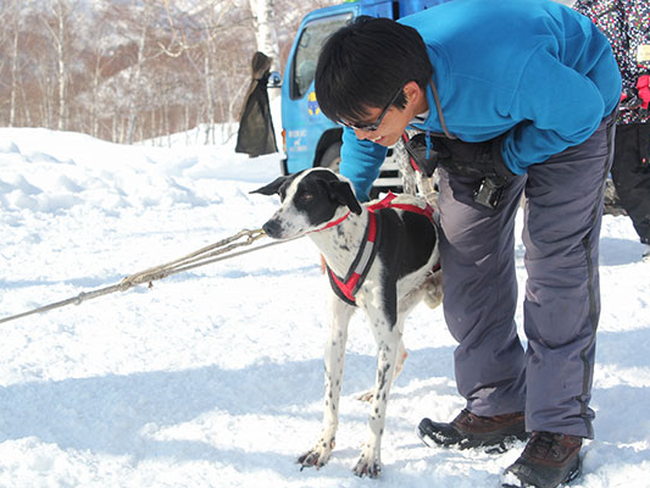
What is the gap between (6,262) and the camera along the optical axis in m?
4.54

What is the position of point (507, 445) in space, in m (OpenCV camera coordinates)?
(0.68, 0.75, 2.25)

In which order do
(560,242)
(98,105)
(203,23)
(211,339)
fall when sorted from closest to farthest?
1. (560,242)
2. (211,339)
3. (203,23)
4. (98,105)

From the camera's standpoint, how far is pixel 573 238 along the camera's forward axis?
6.48 ft

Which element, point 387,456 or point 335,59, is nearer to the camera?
point 335,59

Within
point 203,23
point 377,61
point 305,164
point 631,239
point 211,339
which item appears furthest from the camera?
point 203,23

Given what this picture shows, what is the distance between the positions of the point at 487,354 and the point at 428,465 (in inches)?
18.0

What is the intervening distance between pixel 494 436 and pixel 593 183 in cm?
100

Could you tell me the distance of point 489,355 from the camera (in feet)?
7.38

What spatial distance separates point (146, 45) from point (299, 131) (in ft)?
62.5

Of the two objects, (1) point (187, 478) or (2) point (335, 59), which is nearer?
(2) point (335, 59)

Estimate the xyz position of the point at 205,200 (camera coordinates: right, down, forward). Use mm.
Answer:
(-1486, -538, 7443)

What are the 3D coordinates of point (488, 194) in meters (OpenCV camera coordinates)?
(0.55, -0.17, 2.05)

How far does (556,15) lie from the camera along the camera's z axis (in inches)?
74.6

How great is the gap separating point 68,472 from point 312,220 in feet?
3.92

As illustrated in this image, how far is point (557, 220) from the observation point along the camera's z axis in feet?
6.47

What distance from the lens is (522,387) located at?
2316mm

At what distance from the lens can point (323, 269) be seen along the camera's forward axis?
2.38 m

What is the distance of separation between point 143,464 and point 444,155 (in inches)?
59.3

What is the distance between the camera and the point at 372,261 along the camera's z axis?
7.19 feet

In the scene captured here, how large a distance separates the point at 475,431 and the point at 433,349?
0.89 metres

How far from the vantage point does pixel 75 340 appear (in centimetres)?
315

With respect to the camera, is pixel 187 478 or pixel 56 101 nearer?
pixel 187 478
